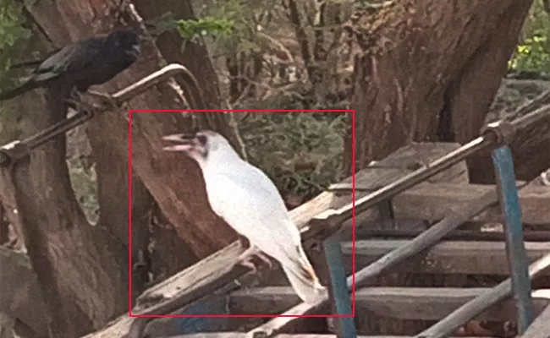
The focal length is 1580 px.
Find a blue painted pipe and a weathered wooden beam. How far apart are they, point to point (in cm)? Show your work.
Blue painted pipe: pixel (513, 233), depth ≈ 322.3 cm
Weathered wooden beam: pixel (463, 193), depth ≈ 368.2 cm
Gap in the image plane ≈ 8.7 cm
Depth gap = 368.2 − 322.3 = 45.9 cm
Straight-line distance = √(gap in the image plane² + depth gap²) = √(8.7² + 45.9²) = 46.7 cm
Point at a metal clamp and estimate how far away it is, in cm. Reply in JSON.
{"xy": [501, 131], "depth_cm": 316.2}
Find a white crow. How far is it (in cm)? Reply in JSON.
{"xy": [250, 208], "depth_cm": 337.2}
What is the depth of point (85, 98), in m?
3.654
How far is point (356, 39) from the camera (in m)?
4.048
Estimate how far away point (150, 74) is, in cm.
379.0
